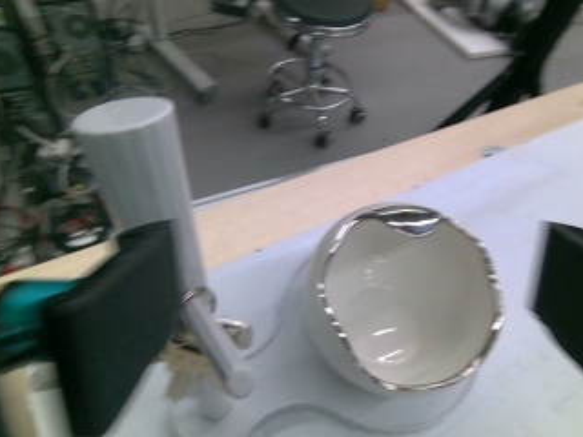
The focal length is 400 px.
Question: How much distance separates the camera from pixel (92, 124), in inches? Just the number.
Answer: 3.2

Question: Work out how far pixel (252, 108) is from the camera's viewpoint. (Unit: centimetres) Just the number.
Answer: 153.8

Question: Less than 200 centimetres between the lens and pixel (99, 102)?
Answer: Yes.

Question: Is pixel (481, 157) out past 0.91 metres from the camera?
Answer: No.

